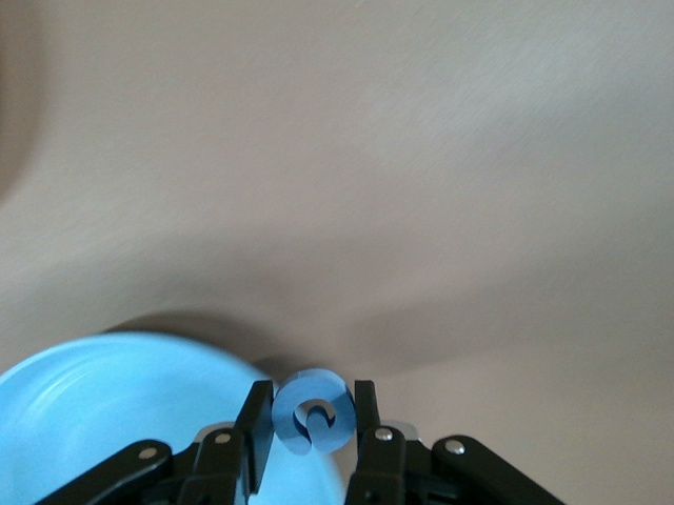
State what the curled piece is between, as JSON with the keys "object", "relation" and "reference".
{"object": "curled blue piece", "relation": "between", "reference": "black gripper fingers"}
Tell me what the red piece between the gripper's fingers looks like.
The piece between the fingers is blue, not red, and it has a rounded, curled shape.
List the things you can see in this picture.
A black two-fingered gripper, a curled blue piece, a round light-blue dish-like object and a pale plain surface are in view.
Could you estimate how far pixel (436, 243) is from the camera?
20.1 cm.
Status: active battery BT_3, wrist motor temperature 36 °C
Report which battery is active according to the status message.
The active battery is BT_3.
